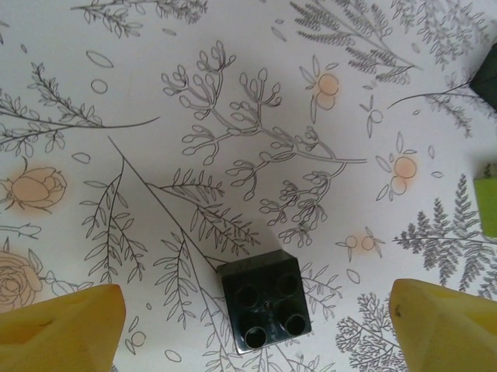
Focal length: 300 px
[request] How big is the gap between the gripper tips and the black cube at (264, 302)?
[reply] 2.6 cm
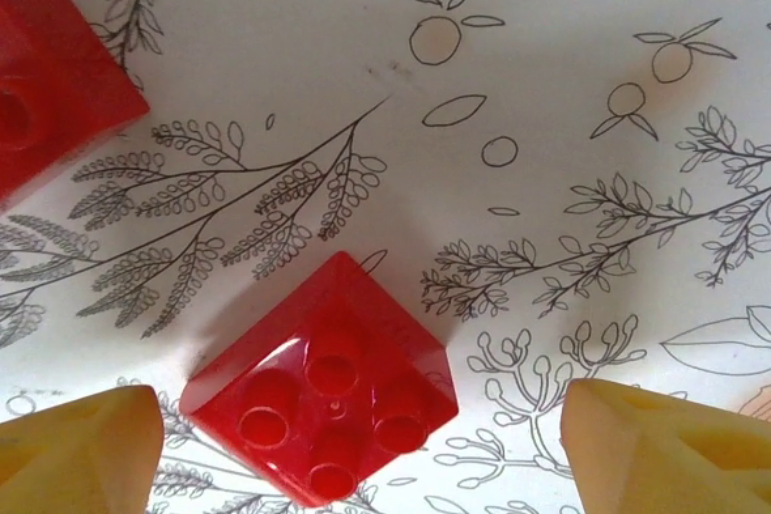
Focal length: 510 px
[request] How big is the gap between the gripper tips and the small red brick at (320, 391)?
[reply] 1.4 cm
